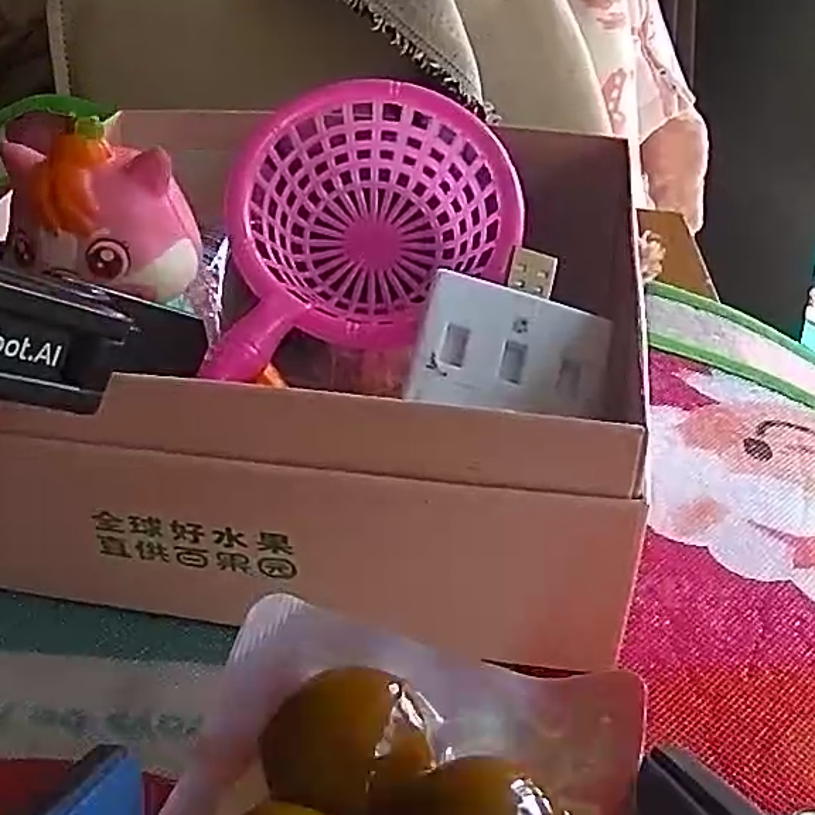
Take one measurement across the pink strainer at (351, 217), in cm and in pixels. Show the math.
Actual size ≈ 8.1 cm
Endpoints: (231, 245), (517, 180)
Size in the image = √((517 − 231)² + (245 − 180)²) = 293 px
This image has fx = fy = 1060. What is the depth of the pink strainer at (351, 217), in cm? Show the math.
Depth = focal length × actual size / size in the image = 1060 × 8.1 / 293 = 29.3 cm
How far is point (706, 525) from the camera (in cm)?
28.4
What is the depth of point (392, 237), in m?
0.303
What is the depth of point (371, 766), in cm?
13.8
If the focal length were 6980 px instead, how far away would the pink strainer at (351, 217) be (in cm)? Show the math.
Depth = focal length × actual size / size in the image = 6980 × 8.1 / 293 = 193.0 cm
